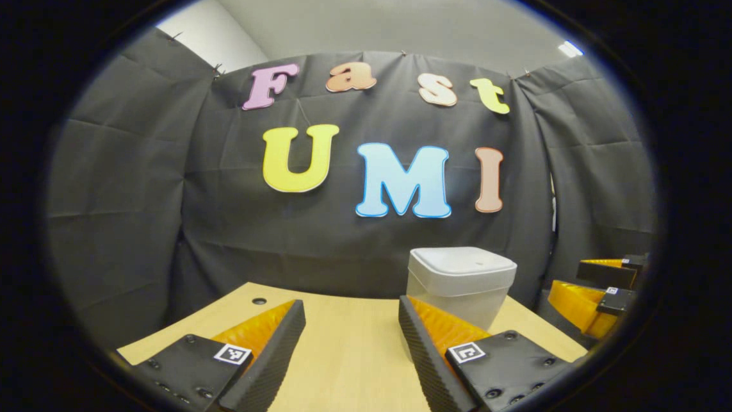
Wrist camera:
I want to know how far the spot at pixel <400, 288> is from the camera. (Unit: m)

about 0.790 meters

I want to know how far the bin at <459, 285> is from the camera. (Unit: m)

about 0.327 meters

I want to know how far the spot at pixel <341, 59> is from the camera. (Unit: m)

about 0.825 meters

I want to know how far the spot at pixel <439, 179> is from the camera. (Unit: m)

about 0.783 meters

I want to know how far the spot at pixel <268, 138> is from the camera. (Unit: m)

about 0.779 meters

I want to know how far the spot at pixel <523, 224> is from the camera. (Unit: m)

about 0.774 meters

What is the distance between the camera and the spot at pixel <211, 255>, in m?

about 0.755 meters

